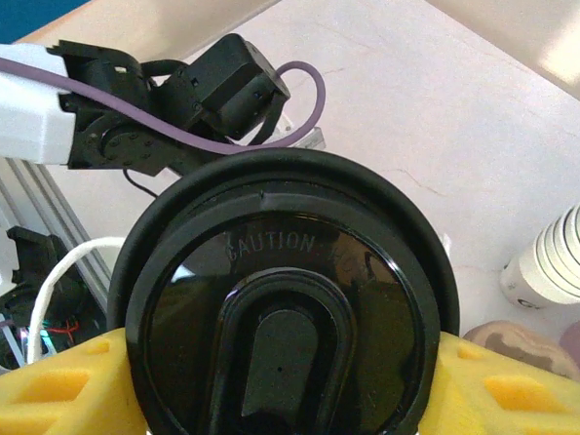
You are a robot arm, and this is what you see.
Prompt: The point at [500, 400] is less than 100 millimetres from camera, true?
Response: yes

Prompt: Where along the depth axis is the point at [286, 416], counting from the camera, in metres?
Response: That's 0.082 metres.

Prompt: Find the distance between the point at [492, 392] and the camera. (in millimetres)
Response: About 68 millimetres.

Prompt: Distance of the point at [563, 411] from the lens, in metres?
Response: The point at [563, 411] sits about 0.063 metres away.

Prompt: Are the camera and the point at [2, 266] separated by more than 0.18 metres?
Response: yes

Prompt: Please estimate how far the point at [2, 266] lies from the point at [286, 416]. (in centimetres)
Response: Straight line: 38.0 centimetres.

